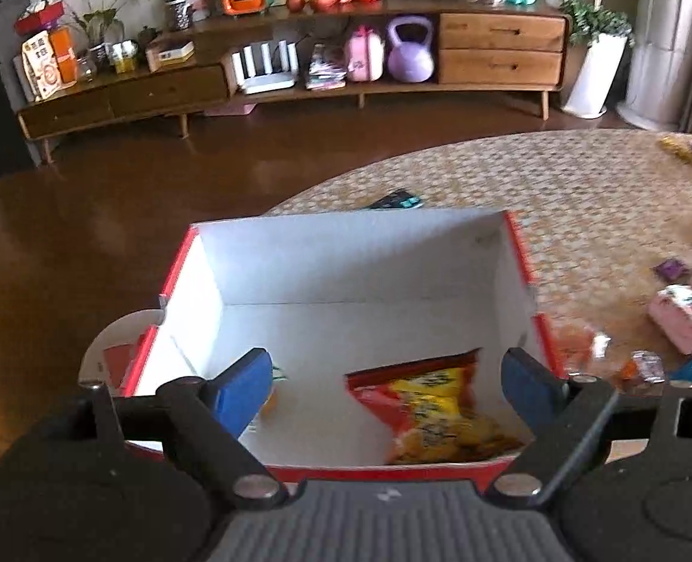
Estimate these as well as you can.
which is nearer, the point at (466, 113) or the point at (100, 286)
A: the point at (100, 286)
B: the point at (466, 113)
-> A
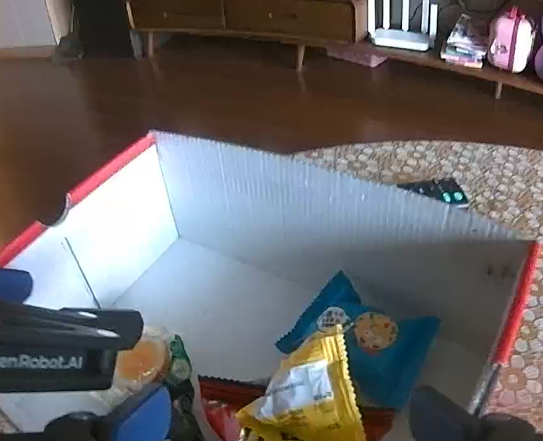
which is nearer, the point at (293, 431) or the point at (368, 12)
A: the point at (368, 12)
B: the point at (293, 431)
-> B
